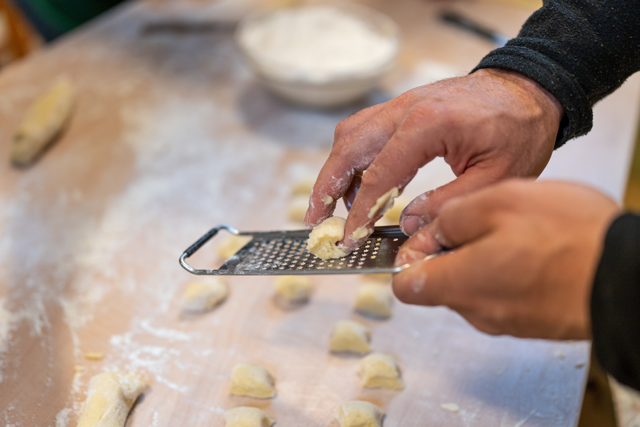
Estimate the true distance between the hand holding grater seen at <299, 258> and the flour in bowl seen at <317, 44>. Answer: My estimate is 389 millimeters.
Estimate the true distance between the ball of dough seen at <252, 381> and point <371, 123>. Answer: My estimate is 183 millimeters.
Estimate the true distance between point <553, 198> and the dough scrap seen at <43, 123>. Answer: My estimate is 515 millimeters.
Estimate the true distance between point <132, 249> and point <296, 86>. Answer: My estimate is 239 millimeters.
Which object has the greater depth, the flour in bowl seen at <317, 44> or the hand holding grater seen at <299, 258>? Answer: The flour in bowl is the more distant one.
